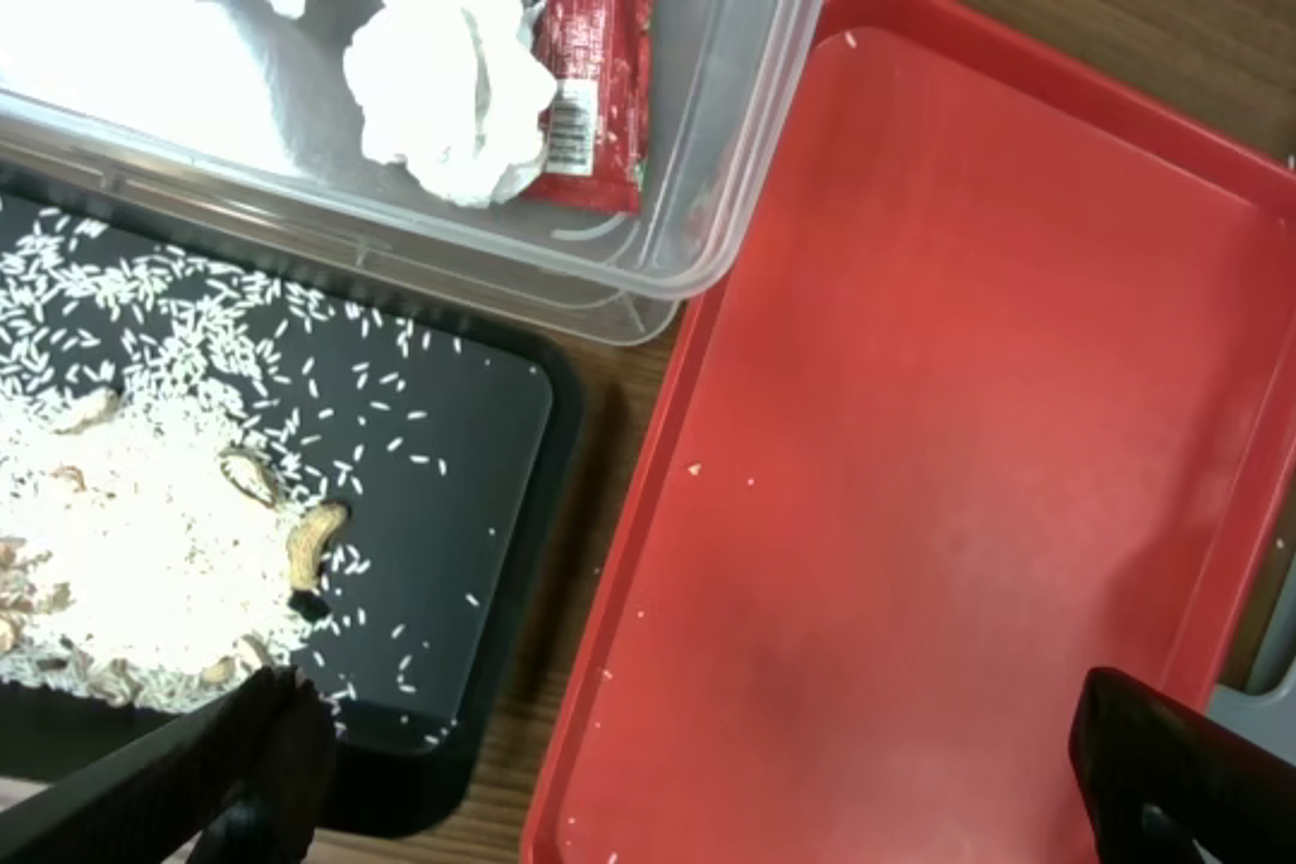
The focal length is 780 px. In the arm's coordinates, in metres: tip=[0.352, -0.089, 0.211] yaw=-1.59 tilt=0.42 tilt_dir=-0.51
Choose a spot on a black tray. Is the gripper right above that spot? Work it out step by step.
Black tray: at (447, 531)
Going straight down, the gripper lands at: (584, 470)
Offset right in the picture: about -0.053 m
Offset up in the picture: about -0.023 m
Picture right, in the arm's axes = (cos(yaw), sin(yaw)) = (cos(-1.59), sin(-1.59)) = (-0.019, -1.000)
Picture up, in the arm's axes = (-sin(yaw), cos(yaw)) = (1.000, -0.019)
Move = offset right * picture right + offset up * picture up = -0.053 * (-0.019, -1.000) + (-0.023) * (1.000, -0.019) = (-0.022, 0.053) m
New position = tip + move = (0.352, -0.089) + (-0.022, 0.053) = (0.330, -0.036) m
Length of the move = sqrt((-0.022)^2 + 0.053^2) = 0.057 m
Lined up (within 0.02 m)? 0.057 >= 0.02, so no
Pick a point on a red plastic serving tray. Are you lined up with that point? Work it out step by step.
Red plastic serving tray: at (1006, 349)
Going straight down, the gripper lands at: (584, 470)
Offset right in the picture: about 0.185 m
Offset up in the picture: about 0.051 m
Picture right, in the arm's axes = (cos(yaw), sin(yaw)) = (cos(-1.59), sin(-1.59)) = (-0.019, -1.000)
Picture up, in the arm's axes = (-sin(yaw), cos(yaw)) = (1.000, -0.019)
Move = offset right * picture right + offset up * picture up = 0.185 * (-0.019, -1.000) + 0.051 * (1.000, -0.019) = (0.047, -0.186) m
New position = tip + move = (0.352, -0.089) + (0.047, -0.186) = (0.399, -0.275) m
Length of the move = sqrt(0.047^2 + (-0.186)^2) = 0.192 m
Lined up (within 0.02 m)? 0.192 >= 0.02, so no
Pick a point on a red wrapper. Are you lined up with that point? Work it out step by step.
Red wrapper: at (591, 44)
Going straight down, the gripper lands at: (584, 470)
Offset right in the picture: about 0.001 m
Offset up in the picture: about 0.155 m
Picture right, in the arm's axes = (cos(yaw), sin(yaw)) = (cos(-1.59), sin(-1.59)) = (-0.019, -1.000)
Picture up, in the arm's axes = (-sin(yaw), cos(yaw)) = (1.000, -0.019)
Move = offset right * picture right + offset up * picture up = 0.001 * (-0.019, -1.000) + 0.155 * (1.000, -0.019) = (0.155, -0.004) m
New position = tip + move = (0.352, -0.089) + (0.155, -0.004) = (0.507, -0.093) m
Length of the move = sqrt(0.155^2 + (-0.004)^2) = 0.155 m
Lined up (within 0.02 m)? 0.155 >= 0.02, so no
